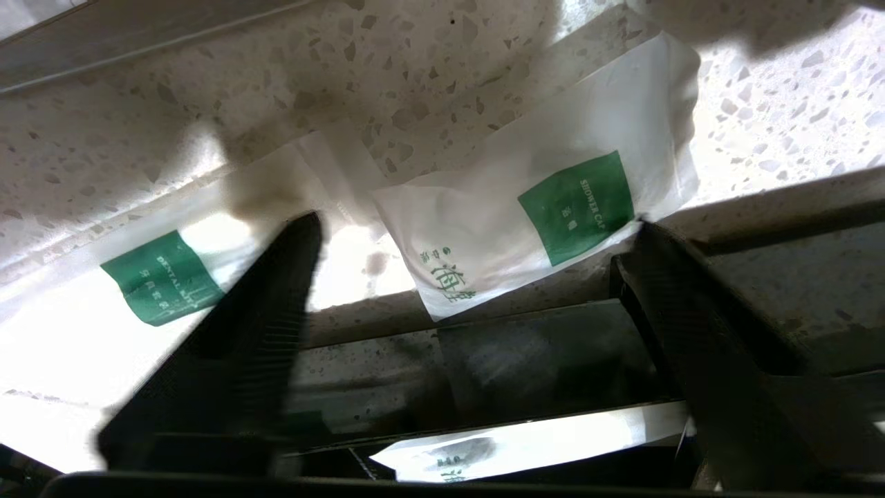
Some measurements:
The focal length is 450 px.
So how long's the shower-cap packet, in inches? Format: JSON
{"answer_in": 3.5}

